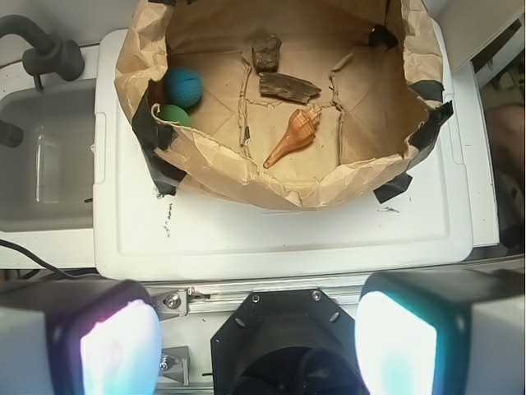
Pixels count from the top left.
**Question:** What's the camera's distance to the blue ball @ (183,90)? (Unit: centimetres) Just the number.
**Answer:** 27.5

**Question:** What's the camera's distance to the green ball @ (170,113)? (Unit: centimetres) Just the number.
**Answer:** 26.9

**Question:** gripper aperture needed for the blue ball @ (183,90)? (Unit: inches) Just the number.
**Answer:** 1.5

